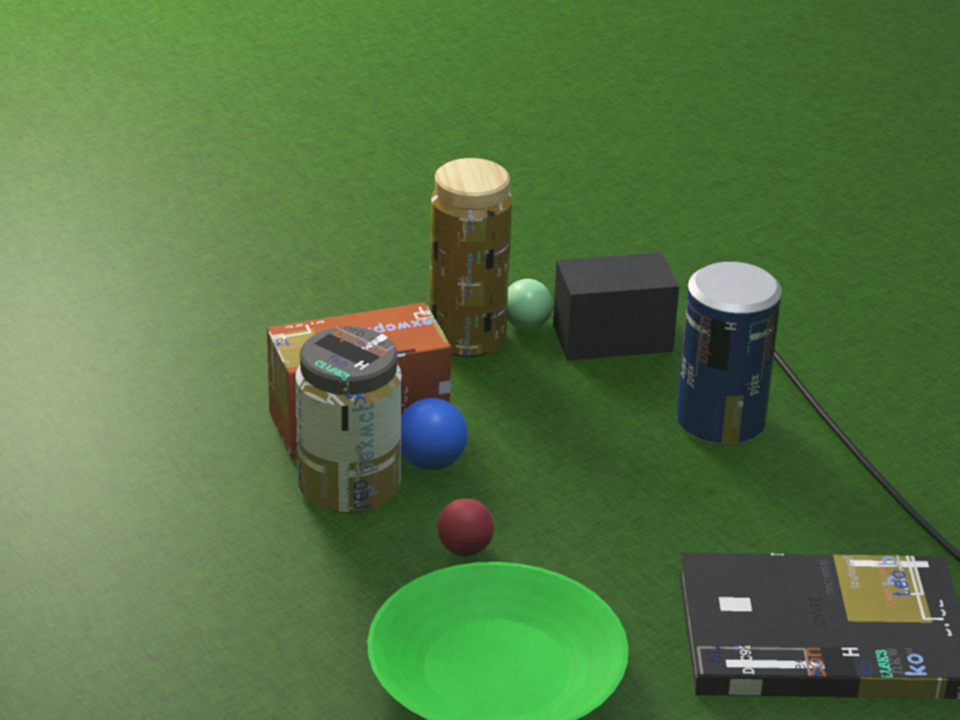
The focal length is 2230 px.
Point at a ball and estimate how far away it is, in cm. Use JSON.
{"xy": [528, 304], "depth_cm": 172.1}
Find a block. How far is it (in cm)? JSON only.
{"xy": [615, 306], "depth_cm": 169.3}
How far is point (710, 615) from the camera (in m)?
1.44
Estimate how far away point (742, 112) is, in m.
2.07
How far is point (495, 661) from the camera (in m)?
1.42
